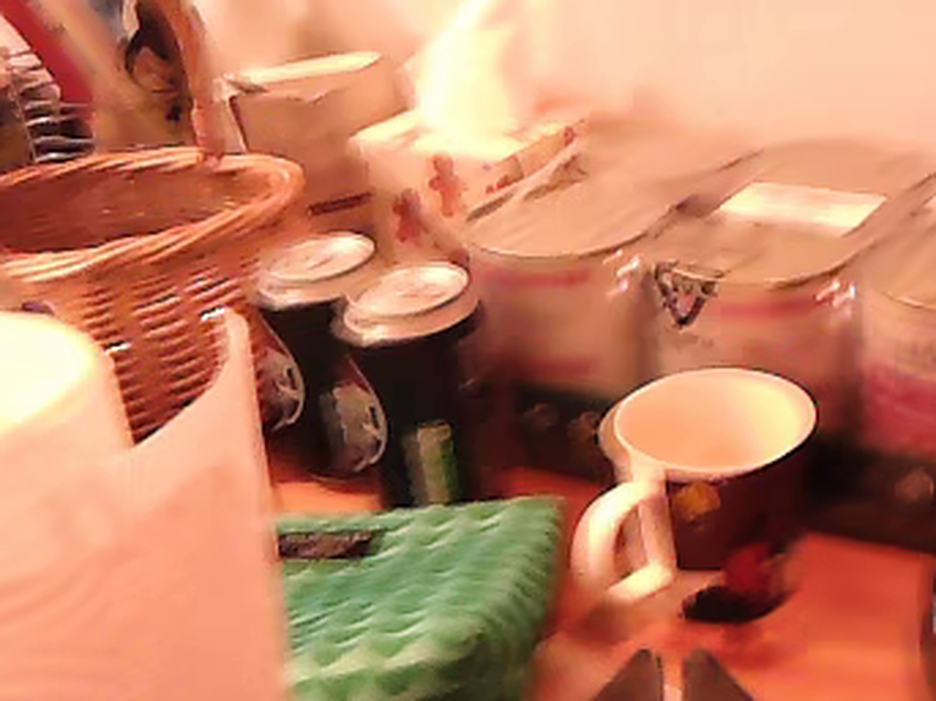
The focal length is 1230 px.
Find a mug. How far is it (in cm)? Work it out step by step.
Position in the image: (702, 443)
Opposite edges: (676, 594), (719, 369)
Span in the image = sqrt((719 - 676)^2 + (594 - 369)^2) = 229 px
Physical span: about 9.9 cm
Depth = focal length * physical span / span in the image = 1230 * 9.9 / 229 = 53.2 cm
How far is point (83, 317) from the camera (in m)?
0.591
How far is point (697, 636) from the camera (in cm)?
50.8
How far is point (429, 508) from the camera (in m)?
0.569
